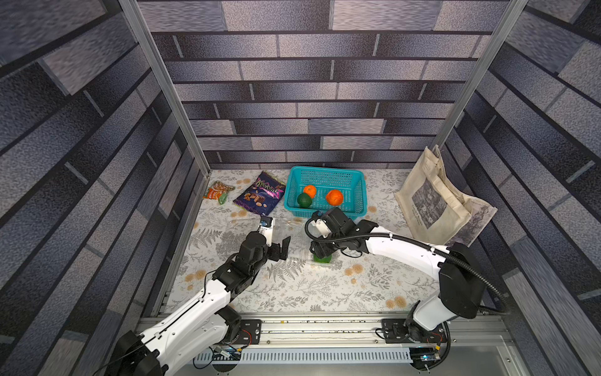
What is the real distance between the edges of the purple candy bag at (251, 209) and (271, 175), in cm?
20.6
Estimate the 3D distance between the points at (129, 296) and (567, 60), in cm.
140.7
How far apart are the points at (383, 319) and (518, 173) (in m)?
0.638
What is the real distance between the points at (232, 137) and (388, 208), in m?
0.830
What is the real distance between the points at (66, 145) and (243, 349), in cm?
73.2
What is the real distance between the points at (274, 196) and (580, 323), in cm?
100.1
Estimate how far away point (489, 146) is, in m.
0.827
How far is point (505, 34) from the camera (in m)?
0.757
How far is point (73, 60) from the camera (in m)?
0.536
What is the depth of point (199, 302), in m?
0.509
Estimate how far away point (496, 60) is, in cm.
80.1
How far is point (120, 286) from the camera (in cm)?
68.9
